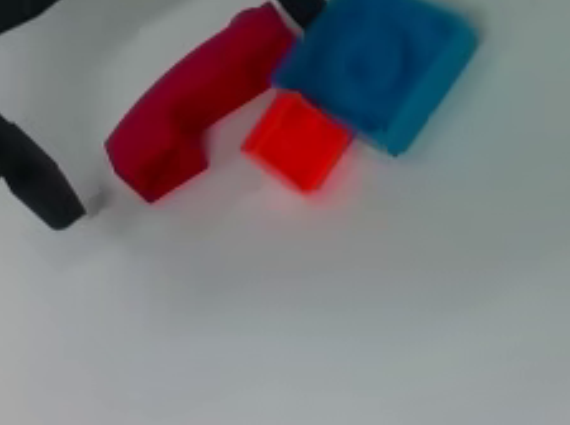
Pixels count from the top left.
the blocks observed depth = 32.0 cm.
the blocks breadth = 1.9 cm.
